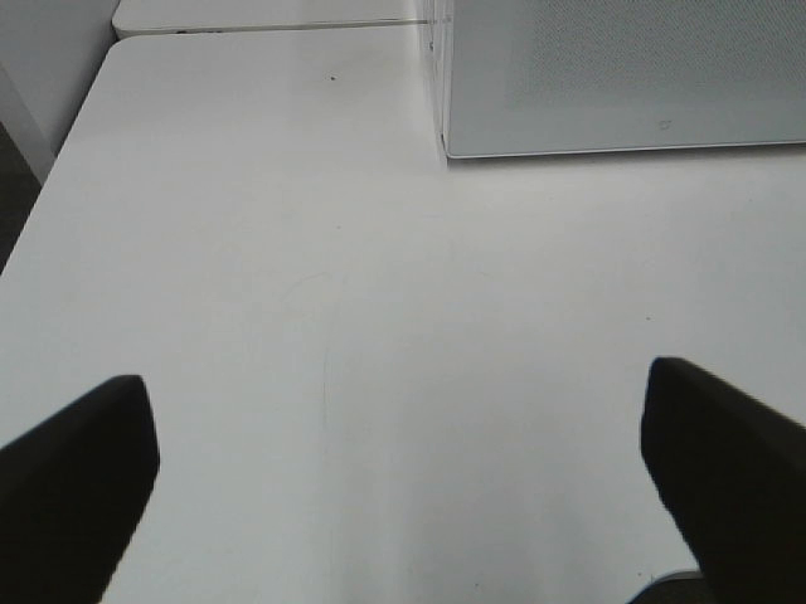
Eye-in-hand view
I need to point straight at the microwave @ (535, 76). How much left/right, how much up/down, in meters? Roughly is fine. 0.11 m right, 0.05 m up
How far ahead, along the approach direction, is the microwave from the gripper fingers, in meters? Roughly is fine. 0.39 m
